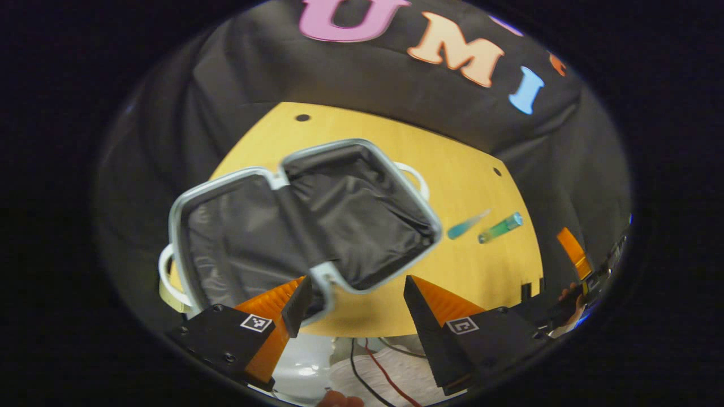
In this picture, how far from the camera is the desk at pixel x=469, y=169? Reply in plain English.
The camera sees the desk at pixel x=469, y=169 at a depth of 570 mm.
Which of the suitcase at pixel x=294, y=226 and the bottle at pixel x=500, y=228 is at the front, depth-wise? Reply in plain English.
Comparing the suitcase at pixel x=294, y=226 and the bottle at pixel x=500, y=228, the smaller distance from the camera belongs to the suitcase.
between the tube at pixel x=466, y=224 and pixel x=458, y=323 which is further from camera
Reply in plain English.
Of the pair the tube at pixel x=466, y=224 and pixel x=458, y=323, the one farther out is the tube at pixel x=466, y=224.
